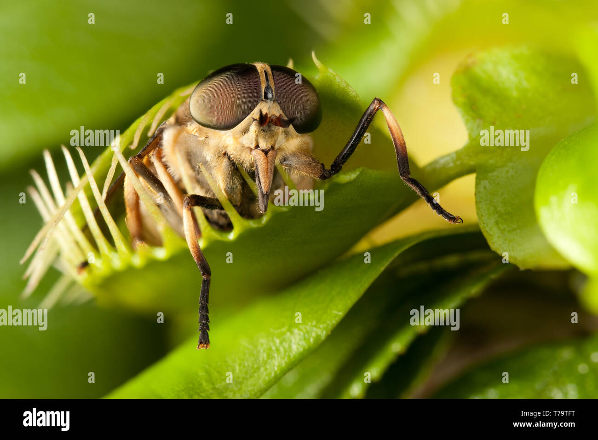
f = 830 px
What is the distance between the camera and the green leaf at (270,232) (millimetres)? 35
